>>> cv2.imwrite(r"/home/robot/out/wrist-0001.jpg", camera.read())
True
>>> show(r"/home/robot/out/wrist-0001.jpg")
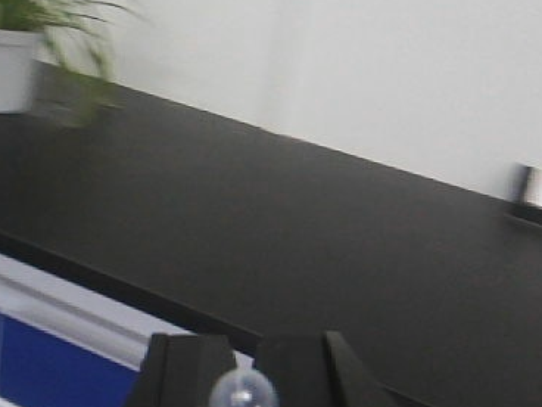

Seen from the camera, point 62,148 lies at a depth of 1.0 meters.
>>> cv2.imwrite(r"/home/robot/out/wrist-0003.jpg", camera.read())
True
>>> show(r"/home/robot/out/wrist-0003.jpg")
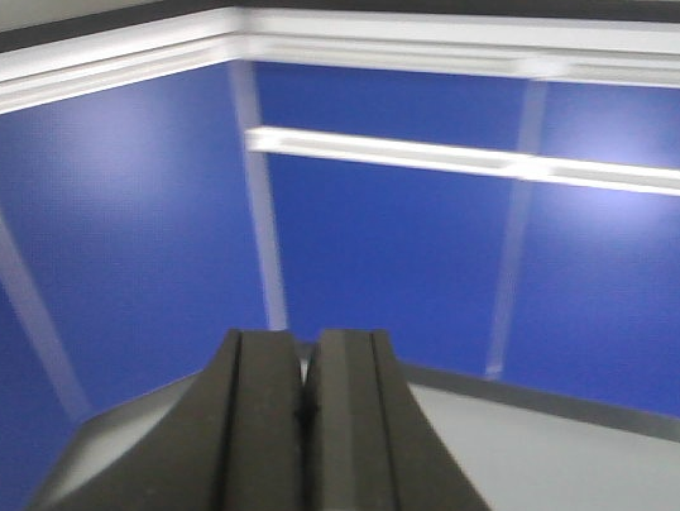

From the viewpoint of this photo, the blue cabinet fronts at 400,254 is 1.0 meters away.
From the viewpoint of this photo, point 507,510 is 1.1 meters away.
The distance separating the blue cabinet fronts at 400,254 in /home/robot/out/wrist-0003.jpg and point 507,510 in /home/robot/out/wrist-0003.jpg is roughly 0.5 meters.
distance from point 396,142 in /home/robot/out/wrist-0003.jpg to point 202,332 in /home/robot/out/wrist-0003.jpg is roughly 0.5 meters
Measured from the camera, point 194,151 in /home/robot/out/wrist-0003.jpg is 0.9 meters away.
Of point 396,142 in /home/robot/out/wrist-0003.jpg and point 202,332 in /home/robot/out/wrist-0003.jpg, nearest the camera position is point 396,142 in /home/robot/out/wrist-0003.jpg.
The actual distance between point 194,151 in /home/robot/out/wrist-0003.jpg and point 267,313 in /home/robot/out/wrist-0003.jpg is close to 0.4 meters.
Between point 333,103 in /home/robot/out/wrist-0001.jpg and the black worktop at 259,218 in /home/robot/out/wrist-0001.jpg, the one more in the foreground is the black worktop at 259,218 in /home/robot/out/wrist-0001.jpg.
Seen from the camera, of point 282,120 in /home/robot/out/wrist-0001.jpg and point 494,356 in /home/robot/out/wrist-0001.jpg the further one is point 282,120 in /home/robot/out/wrist-0001.jpg.
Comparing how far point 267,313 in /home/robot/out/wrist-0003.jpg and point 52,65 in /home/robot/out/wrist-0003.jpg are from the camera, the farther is point 267,313 in /home/robot/out/wrist-0003.jpg.
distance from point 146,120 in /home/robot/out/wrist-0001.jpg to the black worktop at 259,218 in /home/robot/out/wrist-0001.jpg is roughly 0.4 meters
